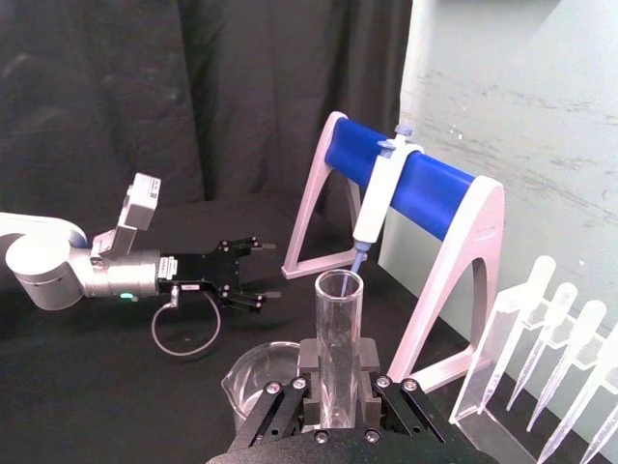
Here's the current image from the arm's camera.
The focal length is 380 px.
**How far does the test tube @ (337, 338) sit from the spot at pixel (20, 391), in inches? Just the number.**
18.9

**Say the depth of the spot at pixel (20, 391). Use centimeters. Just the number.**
43.8

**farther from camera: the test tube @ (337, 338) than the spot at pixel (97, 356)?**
No.

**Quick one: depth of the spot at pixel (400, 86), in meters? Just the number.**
0.895

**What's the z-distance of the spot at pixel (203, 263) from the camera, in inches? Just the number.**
18.9

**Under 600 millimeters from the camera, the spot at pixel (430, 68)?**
No.

